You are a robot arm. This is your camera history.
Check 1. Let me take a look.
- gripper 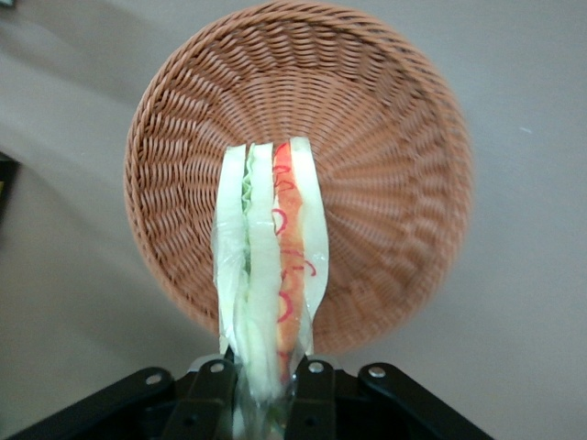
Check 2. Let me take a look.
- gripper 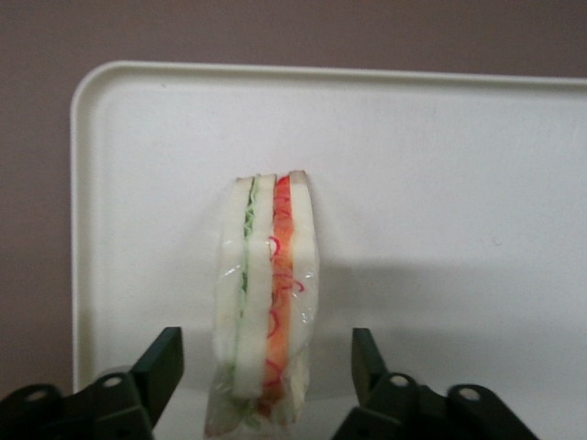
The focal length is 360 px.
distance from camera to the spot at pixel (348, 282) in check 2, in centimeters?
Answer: 24.0 centimeters
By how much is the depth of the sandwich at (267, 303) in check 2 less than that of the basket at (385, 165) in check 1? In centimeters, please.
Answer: 15.7 centimeters
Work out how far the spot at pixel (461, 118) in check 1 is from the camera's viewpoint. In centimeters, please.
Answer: 26.1 centimeters
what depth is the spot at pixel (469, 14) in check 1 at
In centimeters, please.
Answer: 30.2 centimeters
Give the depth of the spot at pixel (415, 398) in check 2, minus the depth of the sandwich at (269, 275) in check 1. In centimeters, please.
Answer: -4.1 centimeters
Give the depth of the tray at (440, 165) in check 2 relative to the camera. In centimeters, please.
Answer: 23.7 centimeters
